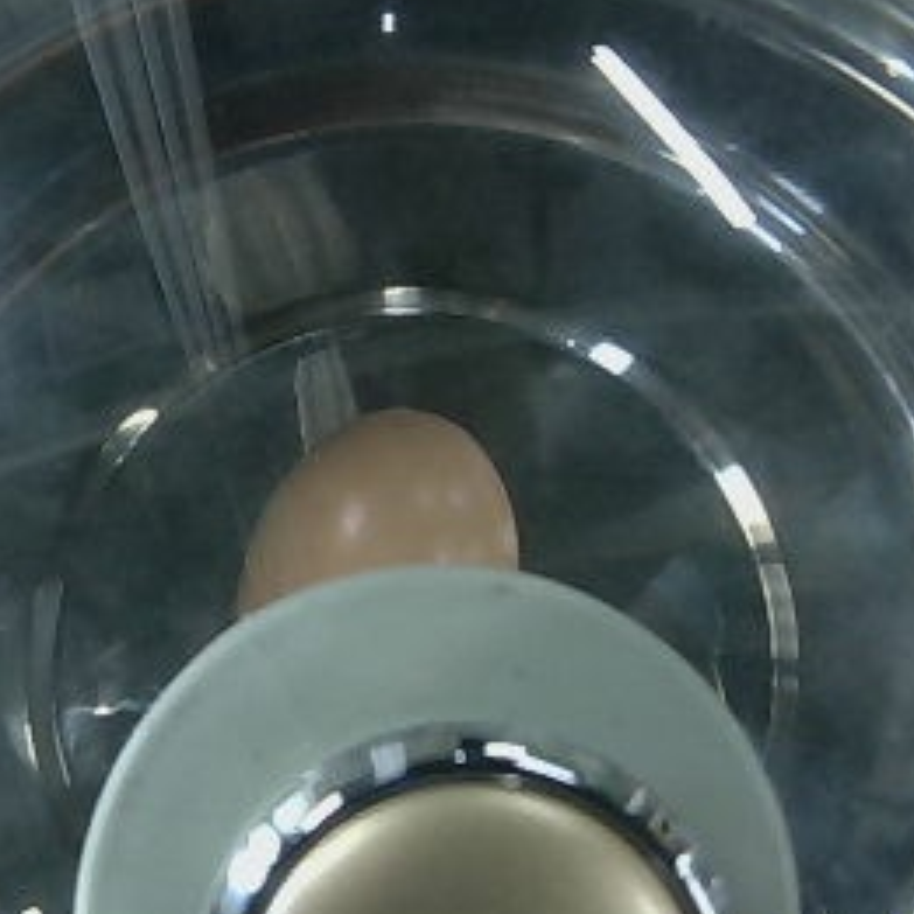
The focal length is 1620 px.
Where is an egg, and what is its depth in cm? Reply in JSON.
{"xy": [397, 495], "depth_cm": 25.3}
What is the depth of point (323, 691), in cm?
15.9
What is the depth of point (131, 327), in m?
0.255
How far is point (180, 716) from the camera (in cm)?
16.0
